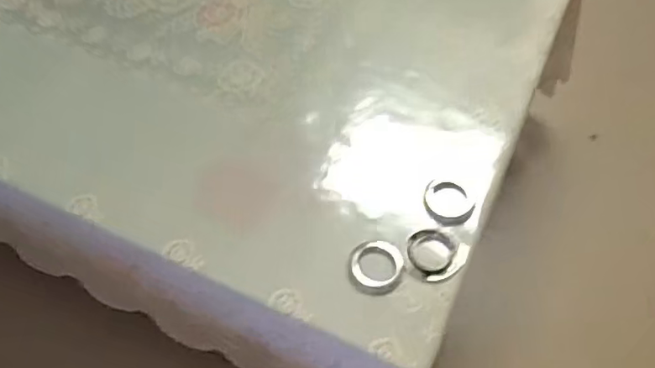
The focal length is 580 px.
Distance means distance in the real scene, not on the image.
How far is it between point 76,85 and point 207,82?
7.25 inches

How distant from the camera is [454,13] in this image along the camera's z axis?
114.5cm

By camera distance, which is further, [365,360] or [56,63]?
[56,63]

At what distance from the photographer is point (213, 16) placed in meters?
0.93

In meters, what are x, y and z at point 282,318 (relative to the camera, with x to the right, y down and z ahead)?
(-0.049, 0.147, 0.636)

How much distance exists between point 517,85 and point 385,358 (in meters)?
0.72

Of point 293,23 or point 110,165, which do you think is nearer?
point 110,165

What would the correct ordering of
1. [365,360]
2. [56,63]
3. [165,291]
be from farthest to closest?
[56,63] → [165,291] → [365,360]

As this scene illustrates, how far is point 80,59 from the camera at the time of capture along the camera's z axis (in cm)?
85.5

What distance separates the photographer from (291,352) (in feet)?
2.26

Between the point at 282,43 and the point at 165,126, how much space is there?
0.22 meters

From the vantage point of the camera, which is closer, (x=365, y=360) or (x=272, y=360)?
(x=365, y=360)

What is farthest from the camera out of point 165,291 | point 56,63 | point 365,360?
point 56,63

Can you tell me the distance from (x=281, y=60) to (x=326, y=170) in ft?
0.64

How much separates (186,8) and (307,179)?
1.228ft

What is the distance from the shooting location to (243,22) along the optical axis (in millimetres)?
916

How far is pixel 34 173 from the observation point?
0.74 metres

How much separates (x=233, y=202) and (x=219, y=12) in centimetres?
34.1

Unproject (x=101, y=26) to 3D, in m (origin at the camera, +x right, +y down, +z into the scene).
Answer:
(-0.358, -0.249, 0.915)

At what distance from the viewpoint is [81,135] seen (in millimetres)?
783

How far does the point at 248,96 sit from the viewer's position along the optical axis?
0.82 metres

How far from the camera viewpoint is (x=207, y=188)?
78.2cm

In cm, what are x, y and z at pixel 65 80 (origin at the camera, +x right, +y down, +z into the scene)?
(-37.7, -14.9, 83.2)
